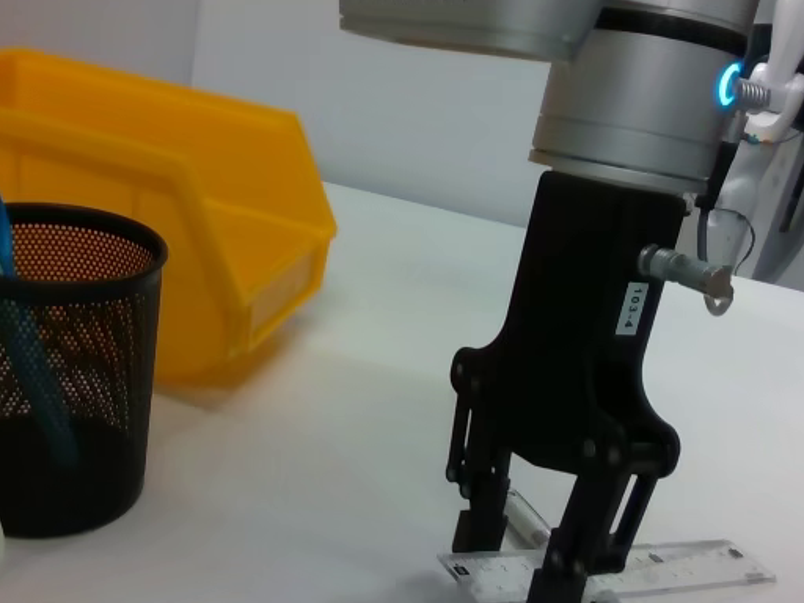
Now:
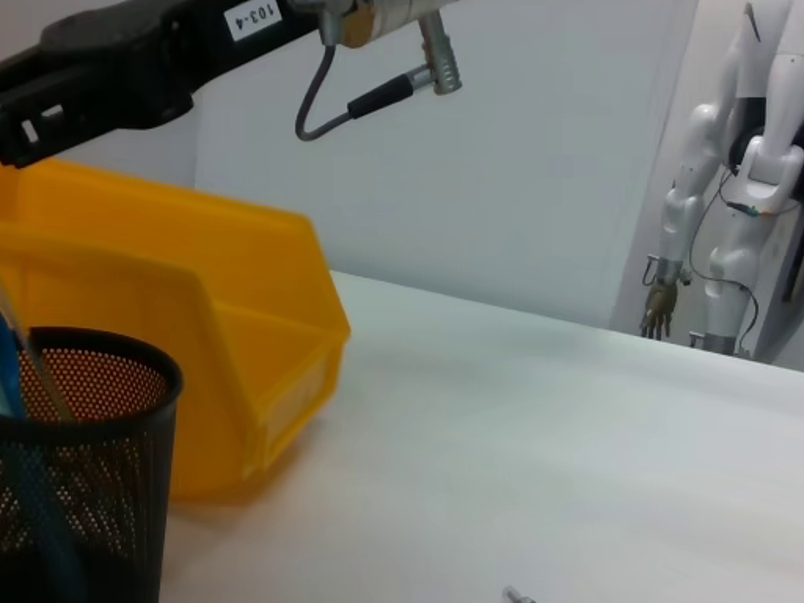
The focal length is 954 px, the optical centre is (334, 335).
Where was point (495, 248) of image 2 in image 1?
[488, 161]
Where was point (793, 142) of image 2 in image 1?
[798, 69]
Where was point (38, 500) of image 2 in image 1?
[30, 356]
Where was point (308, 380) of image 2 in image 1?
[294, 273]
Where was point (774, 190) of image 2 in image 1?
[776, 119]
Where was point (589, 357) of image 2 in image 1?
hidden
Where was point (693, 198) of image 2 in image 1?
hidden
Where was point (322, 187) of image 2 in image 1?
[318, 97]
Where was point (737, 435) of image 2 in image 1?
[712, 342]
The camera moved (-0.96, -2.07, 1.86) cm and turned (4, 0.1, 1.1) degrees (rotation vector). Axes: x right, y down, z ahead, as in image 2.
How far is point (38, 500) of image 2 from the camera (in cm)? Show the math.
Same point in image 1: (30, 356)
Lens distortion: small
With the camera's turn undone = (30, 356) rotated by (-4, -0.1, -1.1) degrees = (28, 429)
Disparity in y = 429 - 500 = -71 px
Pixels from centre = 429 - 335 = 94 px
Depth = (focal length · move down - pixels from centre · move ahead) / disparity = (954 · (-2.07) - 94 · 1.86) / (-71) = (-1974.78 - 174.84) / (-71) = -2149.62 / (-71) = 30.3 cm
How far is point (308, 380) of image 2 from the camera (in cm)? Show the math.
Same point in image 1: (294, 273)
Lens distortion: small
With the camera's turn undone = (294, 273) rotated by (-4, -0.1, -1.1) degrees = (292, 340)
Disparity in y = 340 - 380 = -40 px
Pixels from centre = 340 - 335 = 5 px
Depth = (focal length · move down - pixels from centre · move ahead) / disparity = (954 · (-2.07) - 5 · 1.86) / (-40) = (-1974.78 - 9.3) / (-40) = -1984.08 / (-40) = 49.6 cm
